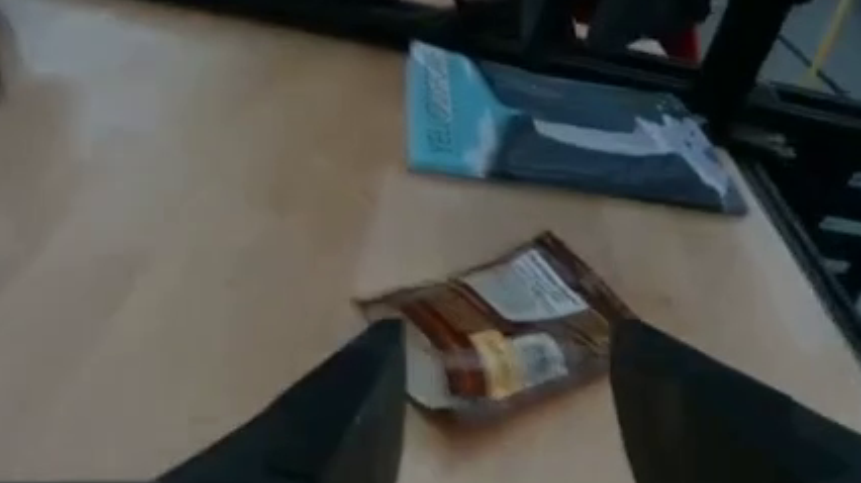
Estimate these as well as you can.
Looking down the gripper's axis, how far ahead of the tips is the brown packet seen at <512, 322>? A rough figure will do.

5 inches from the fingertips.

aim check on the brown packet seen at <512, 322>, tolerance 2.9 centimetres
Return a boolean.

false

